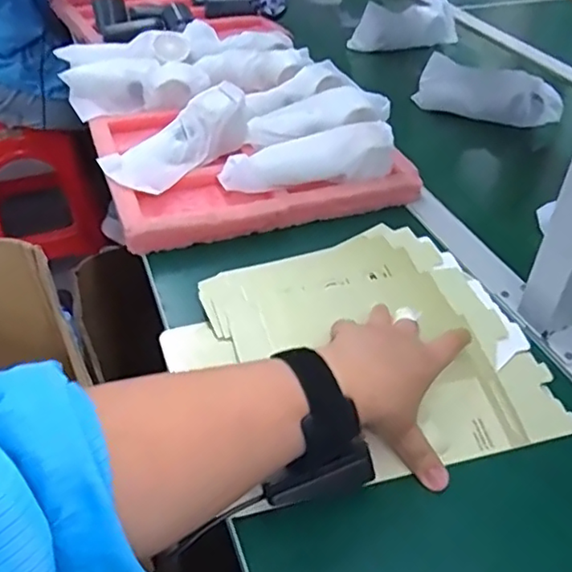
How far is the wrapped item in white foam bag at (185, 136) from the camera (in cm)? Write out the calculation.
Opposite edges: (108, 177), (245, 98)
Physical size ≈ 18.0 cm
Size in pixels = √((245 - 108)² + (177 - 98)²) = 158 px
Focal length ≈ 600 px
Distance = focal length · physical size / size in pixels = 600 · 18.0 / 158 = 68.4 cm
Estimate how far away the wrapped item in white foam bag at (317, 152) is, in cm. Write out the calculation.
Opposite edges: (220, 172), (395, 150)
Physical size ≈ 19.4 cm
Size in pixels = √((395 - 220)² + (172 - 150)²) = 176 px
Distance = focal length · physical size / size in pixels = 600 · 19.4 / 176 = 66.1 cm
